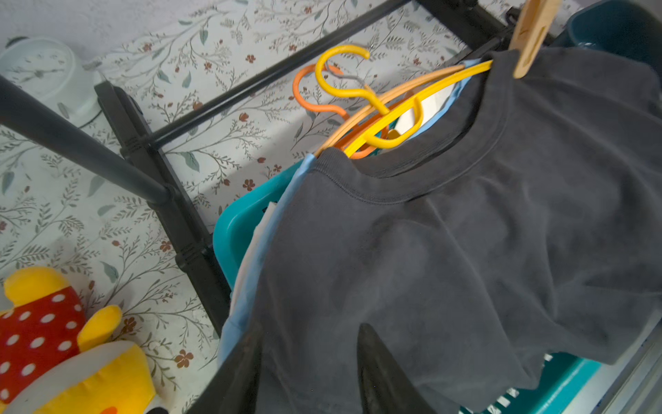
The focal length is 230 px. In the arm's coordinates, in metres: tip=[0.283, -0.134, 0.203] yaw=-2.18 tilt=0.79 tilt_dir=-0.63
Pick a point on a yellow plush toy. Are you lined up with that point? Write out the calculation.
Yellow plush toy: at (47, 322)
Going straight down, the gripper lands at: (312, 304)
Gap right in the picture ≈ -0.255 m
Gap up in the picture ≈ -0.011 m
Picture right, in the arm's axes = (cos(yaw), sin(yaw)) = (cos(-2.18), sin(-2.18)) = (-0.572, -0.820)
Picture up, in the arm's axes = (-sin(yaw), cos(yaw)) = (0.820, -0.572)
Move = gap right × picture right + gap up × picture up = -0.255 × (-0.572, -0.820) + (-0.011) × (0.820, -0.572) = (0.137, 0.215) m
New position = tip + move = (0.283, -0.134) + (0.137, 0.215) = (0.420, 0.081) m
Distance to move = √(0.137² + 0.215²) = 0.255 m
Lined up (within 0.02 m)? 0.255 ≥ 0.02, so no
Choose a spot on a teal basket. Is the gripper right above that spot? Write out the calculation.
Teal basket: at (236, 229)
Going straight down, the gripper lands at: (312, 304)
Gap right in the picture ≈ -0.067 m
Gap up in the picture ≈ 0.064 m
Picture right, in the arm's axes = (cos(yaw), sin(yaw)) = (cos(-2.18), sin(-2.18)) = (-0.572, -0.820)
Picture up, in the arm's axes = (-sin(yaw), cos(yaw)) = (0.820, -0.572)
Move = gap right × picture right + gap up × picture up = -0.067 × (-0.572, -0.820) + 0.064 × (0.820, -0.572) = (0.091, 0.018) m
New position = tip + move = (0.283, -0.134) + (0.091, 0.018) = (0.374, -0.116) m
Distance to move = √(0.091² + 0.018²) = 0.093 m
Lined up (within 0.02 m)? 0.093 ≥ 0.02, so no
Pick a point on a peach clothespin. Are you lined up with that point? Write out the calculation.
Peach clothespin: at (528, 42)
Going straight down, the gripper lands at: (312, 304)
Gap right in the picture ≈ 0.188 m
Gap up in the picture ≈ 0.207 m
Picture right, in the arm's axes = (cos(yaw), sin(yaw)) = (cos(-2.18), sin(-2.18)) = (-0.572, -0.820)
Picture up, in the arm's axes = (-sin(yaw), cos(yaw)) = (0.820, -0.572)
Move = gap right × picture right + gap up × picture up = 0.188 × (-0.572, -0.820) + 0.207 × (0.820, -0.572) = (0.062, -0.273) m
New position = tip + move = (0.283, -0.134) + (0.062, -0.273) = (0.345, -0.407) m
Distance to move = √(0.062² + (-0.273)²) = 0.280 m
Lined up (within 0.02 m)? 0.280 ≥ 0.02, so no
